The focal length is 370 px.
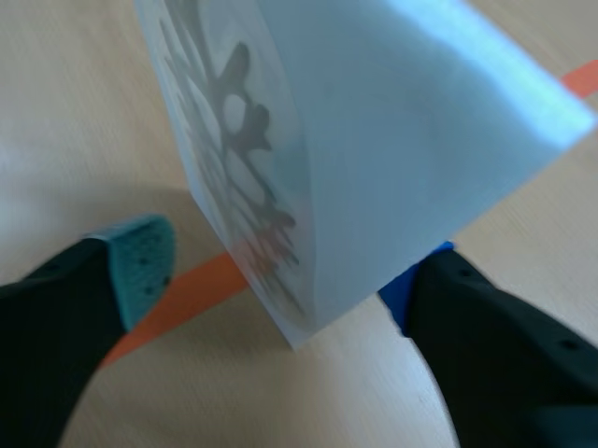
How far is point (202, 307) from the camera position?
0.540ft

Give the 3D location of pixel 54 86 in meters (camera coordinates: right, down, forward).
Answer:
(-0.146, -0.079, 0.210)

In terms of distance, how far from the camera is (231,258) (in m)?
0.174

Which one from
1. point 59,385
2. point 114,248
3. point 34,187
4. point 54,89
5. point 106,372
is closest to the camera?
point 59,385

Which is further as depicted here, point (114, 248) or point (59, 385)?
point (114, 248)

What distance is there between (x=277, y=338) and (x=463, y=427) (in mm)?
91

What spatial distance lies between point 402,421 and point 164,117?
0.195 metres

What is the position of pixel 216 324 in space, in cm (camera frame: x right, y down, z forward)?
(-3.9, 4.6, 16.3)

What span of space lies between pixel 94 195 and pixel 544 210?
23.9 centimetres

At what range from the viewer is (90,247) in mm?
106

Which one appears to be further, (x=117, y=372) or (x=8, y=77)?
(x=8, y=77)

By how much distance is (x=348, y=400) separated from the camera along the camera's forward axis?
0.154 m

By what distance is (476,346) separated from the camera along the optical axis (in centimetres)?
8.2

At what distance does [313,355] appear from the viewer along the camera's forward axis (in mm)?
161

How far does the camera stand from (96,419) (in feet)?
0.472

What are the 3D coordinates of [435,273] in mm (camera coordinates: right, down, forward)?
(35, 14, 98)

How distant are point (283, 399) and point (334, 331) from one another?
0.036m

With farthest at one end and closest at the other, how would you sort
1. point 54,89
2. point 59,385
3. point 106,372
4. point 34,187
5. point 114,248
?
point 54,89
point 34,187
point 106,372
point 114,248
point 59,385

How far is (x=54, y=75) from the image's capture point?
0.213 metres

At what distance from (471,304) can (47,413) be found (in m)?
0.103

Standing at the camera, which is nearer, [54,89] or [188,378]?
[188,378]

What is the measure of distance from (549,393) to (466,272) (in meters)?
0.038

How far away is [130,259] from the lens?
0.118 metres
